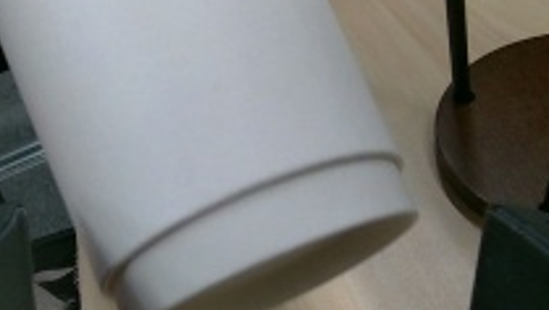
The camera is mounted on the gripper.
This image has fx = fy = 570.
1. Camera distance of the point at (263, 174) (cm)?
9.0cm
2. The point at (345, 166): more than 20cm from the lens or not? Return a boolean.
false
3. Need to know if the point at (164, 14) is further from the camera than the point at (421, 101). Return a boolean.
false
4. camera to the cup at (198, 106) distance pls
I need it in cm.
9.1cm
